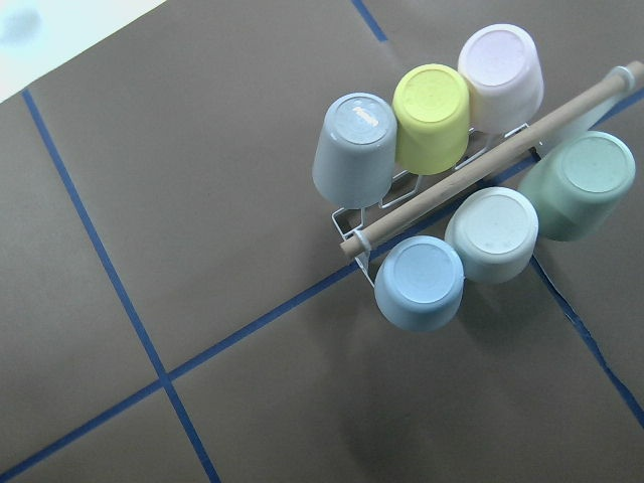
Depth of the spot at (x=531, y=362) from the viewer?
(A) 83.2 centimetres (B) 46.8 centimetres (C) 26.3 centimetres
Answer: (B) 46.8 centimetres
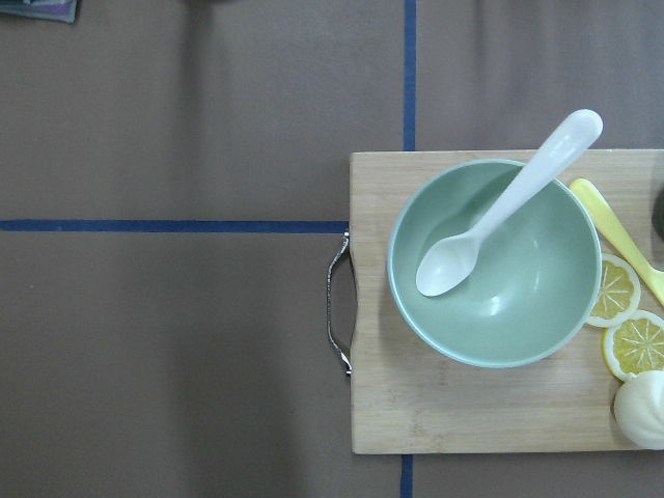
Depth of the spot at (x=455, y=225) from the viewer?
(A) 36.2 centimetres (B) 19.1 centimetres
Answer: (A) 36.2 centimetres
